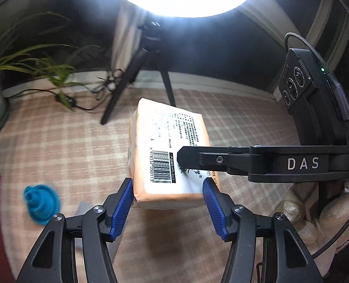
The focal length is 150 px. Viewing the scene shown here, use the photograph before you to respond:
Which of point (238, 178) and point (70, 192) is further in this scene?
point (238, 178)

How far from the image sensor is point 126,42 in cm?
26.2

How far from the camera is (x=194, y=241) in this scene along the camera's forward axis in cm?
18.1

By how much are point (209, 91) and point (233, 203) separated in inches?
17.79

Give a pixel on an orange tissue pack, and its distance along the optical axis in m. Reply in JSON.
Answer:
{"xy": [172, 151], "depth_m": 0.133}

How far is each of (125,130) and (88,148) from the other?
3.12 inches

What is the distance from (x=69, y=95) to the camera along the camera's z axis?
0.275 meters

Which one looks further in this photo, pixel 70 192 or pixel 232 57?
pixel 232 57

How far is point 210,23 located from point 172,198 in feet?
1.475

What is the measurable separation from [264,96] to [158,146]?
31.69 inches

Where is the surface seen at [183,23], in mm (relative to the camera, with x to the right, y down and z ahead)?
(27, -314, 297)

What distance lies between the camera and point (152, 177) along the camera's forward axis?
0.114 m

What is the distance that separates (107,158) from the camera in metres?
0.222

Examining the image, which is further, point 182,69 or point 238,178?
point 182,69

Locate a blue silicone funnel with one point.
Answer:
(41, 202)

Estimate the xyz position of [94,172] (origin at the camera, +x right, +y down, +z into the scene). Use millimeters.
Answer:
(-123, 48, 200)

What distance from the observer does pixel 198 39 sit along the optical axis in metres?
0.355

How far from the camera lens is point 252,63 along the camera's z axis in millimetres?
500

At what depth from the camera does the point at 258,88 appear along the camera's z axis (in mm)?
665

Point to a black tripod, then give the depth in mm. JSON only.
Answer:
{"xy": [136, 64], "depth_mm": 218}
